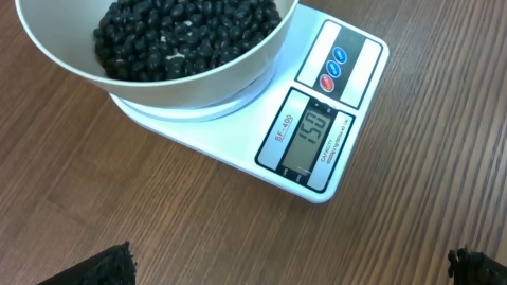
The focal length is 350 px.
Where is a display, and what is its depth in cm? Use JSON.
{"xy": [315, 123], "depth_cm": 26.3}
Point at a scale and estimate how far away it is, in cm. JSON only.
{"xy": [281, 131], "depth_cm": 25.6}
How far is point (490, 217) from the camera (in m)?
0.264
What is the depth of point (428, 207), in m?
0.264
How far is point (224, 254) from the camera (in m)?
0.246
